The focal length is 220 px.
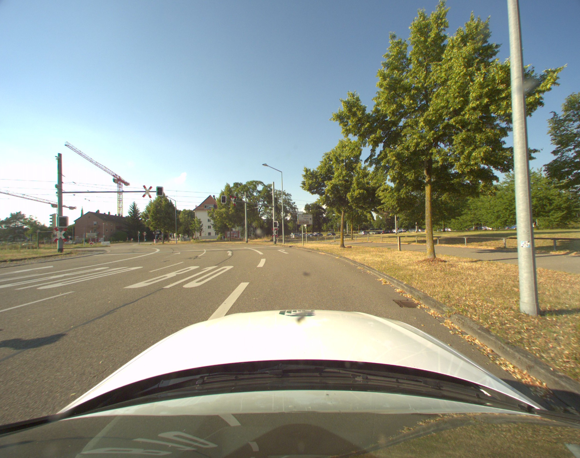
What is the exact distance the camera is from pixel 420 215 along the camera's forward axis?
19.3 metres

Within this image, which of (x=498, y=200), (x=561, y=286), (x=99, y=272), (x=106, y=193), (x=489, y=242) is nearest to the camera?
(x=561, y=286)

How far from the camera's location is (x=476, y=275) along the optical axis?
6.32m

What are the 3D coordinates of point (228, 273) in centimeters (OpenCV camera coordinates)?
(-248, 173, 825)

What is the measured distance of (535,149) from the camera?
607cm

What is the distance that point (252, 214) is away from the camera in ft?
149

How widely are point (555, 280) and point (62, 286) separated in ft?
45.4

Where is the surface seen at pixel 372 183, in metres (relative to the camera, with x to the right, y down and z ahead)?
(3.38, -1.88, 9.31)

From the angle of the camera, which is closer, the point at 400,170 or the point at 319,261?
the point at 400,170

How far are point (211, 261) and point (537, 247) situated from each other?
1768cm

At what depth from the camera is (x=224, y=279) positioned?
7.17 meters

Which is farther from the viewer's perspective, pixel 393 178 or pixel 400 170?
pixel 393 178

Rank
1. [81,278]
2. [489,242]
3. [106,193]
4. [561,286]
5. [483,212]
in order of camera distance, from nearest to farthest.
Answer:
[561,286] → [81,278] → [489,242] → [106,193] → [483,212]

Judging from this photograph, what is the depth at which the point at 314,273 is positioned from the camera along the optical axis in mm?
7937

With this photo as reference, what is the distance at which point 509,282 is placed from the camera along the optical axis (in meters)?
5.47

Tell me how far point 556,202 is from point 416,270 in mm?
38962

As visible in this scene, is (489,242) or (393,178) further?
(489,242)

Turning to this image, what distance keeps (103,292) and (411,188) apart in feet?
38.6

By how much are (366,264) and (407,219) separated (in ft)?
45.9

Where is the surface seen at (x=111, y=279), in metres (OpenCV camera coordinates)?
(-6.45, 1.79, 7.66)

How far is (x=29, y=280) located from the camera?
25.4ft

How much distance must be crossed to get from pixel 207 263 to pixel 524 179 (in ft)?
38.1

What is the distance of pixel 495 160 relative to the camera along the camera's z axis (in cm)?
587
